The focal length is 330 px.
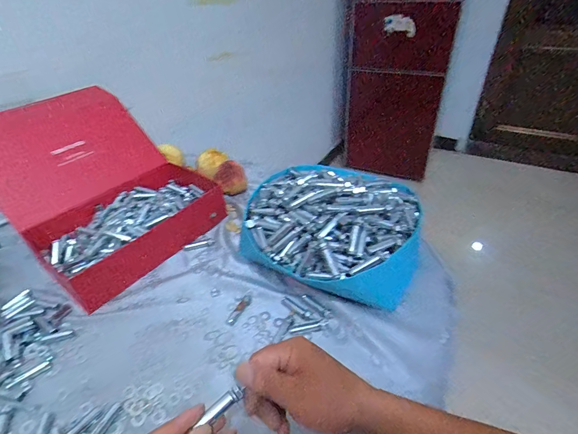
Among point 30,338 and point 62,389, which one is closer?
point 62,389

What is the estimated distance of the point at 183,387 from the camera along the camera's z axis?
1.359 feet

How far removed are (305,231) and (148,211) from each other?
1.027 ft

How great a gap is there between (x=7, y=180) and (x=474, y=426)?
0.748 meters

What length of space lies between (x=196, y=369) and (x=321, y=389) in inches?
8.19

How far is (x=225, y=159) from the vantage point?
770 mm

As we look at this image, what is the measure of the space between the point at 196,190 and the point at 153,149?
0.426ft

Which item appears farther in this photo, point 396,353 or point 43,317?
point 43,317

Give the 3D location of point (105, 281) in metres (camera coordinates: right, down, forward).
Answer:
(-0.288, 0.102, 0.517)

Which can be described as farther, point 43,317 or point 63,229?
point 63,229

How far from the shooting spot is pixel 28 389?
0.418m

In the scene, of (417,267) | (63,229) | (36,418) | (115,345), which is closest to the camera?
(36,418)

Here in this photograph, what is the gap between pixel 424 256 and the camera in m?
0.561

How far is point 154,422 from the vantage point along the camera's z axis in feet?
1.258

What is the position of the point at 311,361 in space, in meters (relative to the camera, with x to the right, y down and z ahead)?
(0.021, 0.134, 0.307)

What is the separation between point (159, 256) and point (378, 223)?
38.1 cm

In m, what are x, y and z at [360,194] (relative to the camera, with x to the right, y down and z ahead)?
(0.108, -0.034, 0.497)

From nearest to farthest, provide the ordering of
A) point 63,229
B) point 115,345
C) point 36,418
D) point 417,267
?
point 36,418
point 115,345
point 417,267
point 63,229

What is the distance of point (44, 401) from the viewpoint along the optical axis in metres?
0.407

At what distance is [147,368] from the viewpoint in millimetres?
439

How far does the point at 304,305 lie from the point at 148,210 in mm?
338

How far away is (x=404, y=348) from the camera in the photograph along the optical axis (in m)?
0.448

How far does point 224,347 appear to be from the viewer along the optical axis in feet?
1.496
